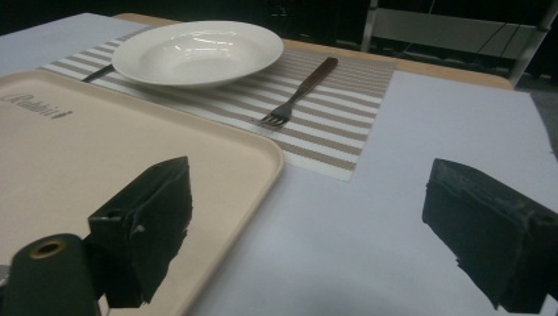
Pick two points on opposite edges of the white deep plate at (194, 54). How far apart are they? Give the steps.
True size ~ 20.5 cm
Opposite edges: (113, 54), (280, 54)
Size in pixels = 280 - 113 = 167 px
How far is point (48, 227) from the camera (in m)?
0.199
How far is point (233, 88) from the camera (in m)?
0.353
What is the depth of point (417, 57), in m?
1.906
